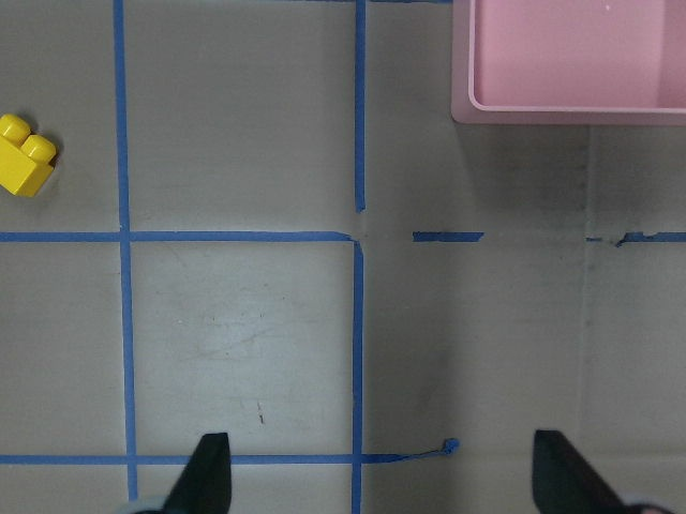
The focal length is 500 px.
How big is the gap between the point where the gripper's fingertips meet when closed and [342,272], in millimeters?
359

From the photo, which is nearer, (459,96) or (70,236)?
(459,96)

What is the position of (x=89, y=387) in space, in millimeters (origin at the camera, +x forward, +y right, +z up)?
(523, -270, -135)

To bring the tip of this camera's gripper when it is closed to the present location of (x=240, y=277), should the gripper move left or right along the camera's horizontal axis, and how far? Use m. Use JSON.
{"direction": "left", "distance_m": 0.121}

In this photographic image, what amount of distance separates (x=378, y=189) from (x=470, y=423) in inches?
10.57

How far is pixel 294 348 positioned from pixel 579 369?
304 millimetres

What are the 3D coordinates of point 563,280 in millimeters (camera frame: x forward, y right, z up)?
(521, 228, -22)

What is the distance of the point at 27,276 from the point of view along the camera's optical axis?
0.512 metres

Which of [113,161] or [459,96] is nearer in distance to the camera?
[459,96]

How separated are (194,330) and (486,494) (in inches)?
14.18

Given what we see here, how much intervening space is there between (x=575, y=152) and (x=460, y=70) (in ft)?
0.512

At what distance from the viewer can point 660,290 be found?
1.719 feet

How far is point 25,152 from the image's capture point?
47.4 centimetres

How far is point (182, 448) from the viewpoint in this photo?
1.740 ft

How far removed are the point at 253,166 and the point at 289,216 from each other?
6.3 cm

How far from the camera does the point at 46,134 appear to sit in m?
0.500

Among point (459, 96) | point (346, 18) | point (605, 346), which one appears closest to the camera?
point (459, 96)

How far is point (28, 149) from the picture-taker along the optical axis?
1.556 ft

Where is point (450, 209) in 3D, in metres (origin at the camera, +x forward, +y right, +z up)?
(0.513, 0.108, 0.051)

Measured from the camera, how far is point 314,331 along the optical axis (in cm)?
52.2

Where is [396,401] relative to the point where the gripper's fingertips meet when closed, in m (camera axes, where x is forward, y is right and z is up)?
(0.369, 0.041, -0.094)

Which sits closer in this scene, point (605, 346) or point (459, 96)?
point (459, 96)

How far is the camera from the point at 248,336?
52.1cm

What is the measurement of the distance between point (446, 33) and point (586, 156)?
0.190 metres

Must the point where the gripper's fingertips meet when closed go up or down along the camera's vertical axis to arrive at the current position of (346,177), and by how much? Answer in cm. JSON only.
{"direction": "up", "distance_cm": 14.1}

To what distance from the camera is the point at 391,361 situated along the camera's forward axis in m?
0.526

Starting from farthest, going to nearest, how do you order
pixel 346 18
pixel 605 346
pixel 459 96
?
1. pixel 605 346
2. pixel 346 18
3. pixel 459 96
